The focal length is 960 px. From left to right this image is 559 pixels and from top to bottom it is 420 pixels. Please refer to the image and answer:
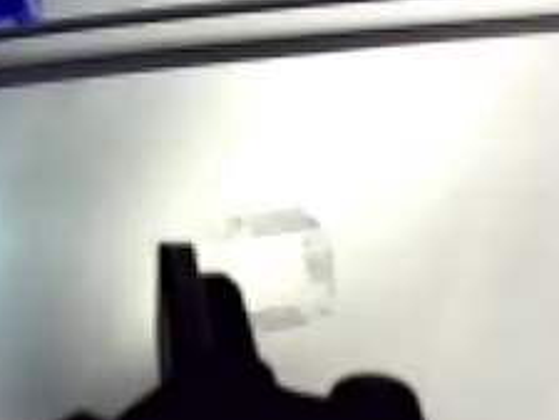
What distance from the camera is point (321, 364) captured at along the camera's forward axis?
0.695 metres

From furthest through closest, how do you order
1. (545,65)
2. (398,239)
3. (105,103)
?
1. (398,239)
2. (545,65)
3. (105,103)

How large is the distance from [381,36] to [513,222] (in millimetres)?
172

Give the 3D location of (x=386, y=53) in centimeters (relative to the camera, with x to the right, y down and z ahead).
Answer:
(6.7, -9.5, 58.3)

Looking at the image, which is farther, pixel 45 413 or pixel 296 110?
pixel 45 413

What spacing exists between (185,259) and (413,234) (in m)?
0.507

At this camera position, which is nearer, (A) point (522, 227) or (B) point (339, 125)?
(B) point (339, 125)

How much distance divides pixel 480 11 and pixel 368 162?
0.122 metres

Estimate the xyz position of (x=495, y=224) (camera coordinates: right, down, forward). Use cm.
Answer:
(15.3, 1.1, 66.0)

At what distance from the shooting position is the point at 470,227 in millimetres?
657

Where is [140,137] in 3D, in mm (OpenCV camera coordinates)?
(-86, -44, 583)

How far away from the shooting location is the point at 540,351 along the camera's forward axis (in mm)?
729

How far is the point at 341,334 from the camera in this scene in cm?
67.8

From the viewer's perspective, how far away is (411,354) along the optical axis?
70.6cm

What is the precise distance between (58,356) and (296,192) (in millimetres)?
204

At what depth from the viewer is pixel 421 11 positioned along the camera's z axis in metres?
0.586

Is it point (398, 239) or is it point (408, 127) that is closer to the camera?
point (408, 127)

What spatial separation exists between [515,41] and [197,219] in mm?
237

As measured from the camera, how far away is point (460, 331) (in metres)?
0.704

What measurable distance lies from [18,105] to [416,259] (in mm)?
291

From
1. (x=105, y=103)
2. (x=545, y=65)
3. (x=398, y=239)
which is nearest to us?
(x=105, y=103)

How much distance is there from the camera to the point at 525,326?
0.713 m

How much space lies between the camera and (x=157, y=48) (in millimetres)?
570
